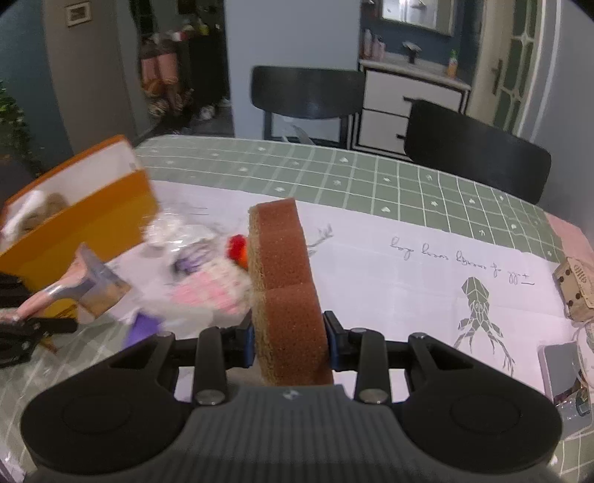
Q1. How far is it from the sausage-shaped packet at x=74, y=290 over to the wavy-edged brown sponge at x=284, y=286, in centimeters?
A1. 19.9 centimeters

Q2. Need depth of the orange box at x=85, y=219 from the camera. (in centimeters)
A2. 30.0 centimeters

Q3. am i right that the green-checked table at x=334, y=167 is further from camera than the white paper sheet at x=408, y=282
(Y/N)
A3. Y

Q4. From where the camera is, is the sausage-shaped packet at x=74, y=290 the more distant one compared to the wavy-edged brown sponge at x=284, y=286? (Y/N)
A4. Y

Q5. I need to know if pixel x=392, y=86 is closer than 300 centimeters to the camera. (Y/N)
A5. Y

